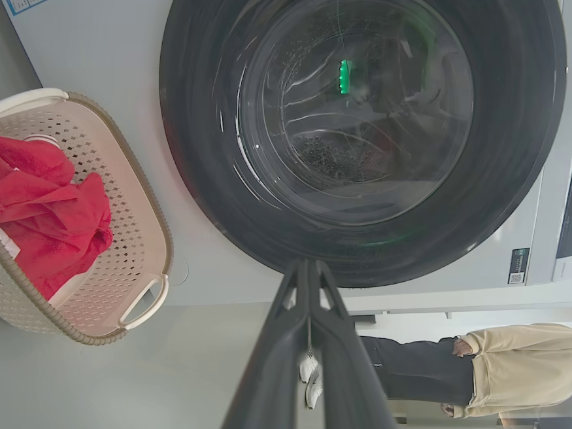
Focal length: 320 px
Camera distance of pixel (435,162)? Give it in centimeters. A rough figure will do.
Roughly 43 cm.

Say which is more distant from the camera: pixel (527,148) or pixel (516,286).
Pixel (516,286).

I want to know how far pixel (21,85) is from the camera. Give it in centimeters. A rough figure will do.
Roughly 48 cm.

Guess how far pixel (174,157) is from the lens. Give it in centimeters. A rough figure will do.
Roughly 48 cm.

